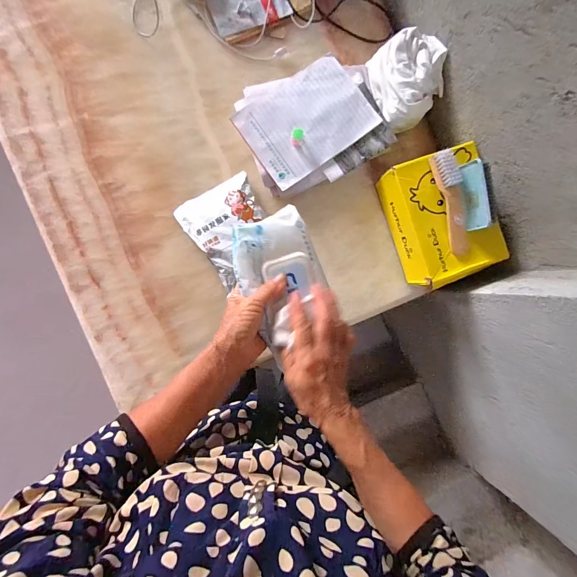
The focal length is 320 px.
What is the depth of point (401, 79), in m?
0.643
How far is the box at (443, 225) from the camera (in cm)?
67.2
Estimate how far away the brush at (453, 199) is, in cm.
62.7
